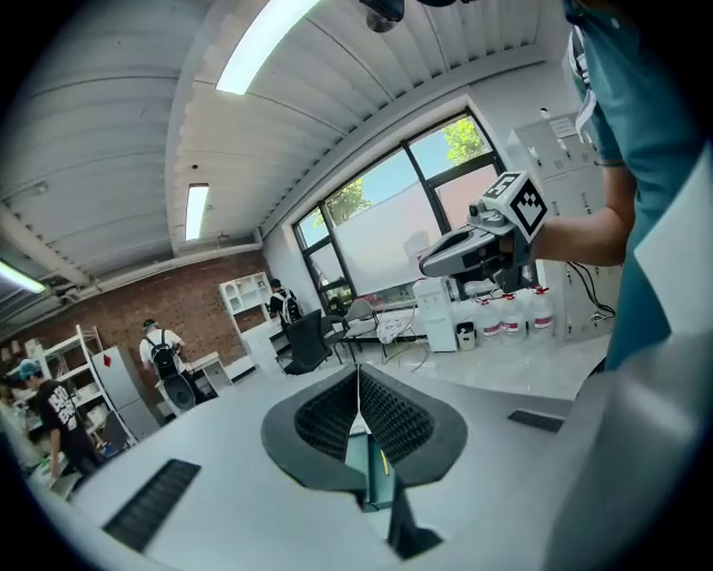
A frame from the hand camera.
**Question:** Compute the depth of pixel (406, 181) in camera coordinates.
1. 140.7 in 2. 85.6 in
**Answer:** 2

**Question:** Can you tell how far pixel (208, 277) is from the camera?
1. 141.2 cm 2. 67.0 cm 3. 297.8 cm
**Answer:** 3

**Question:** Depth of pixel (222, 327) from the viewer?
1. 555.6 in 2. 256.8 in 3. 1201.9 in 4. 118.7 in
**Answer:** 4

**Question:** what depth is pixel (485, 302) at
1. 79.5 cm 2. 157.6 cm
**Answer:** 2

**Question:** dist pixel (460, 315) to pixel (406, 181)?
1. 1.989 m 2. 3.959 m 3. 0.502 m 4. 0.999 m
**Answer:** 1

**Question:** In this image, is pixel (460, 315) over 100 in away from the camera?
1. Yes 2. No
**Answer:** 2

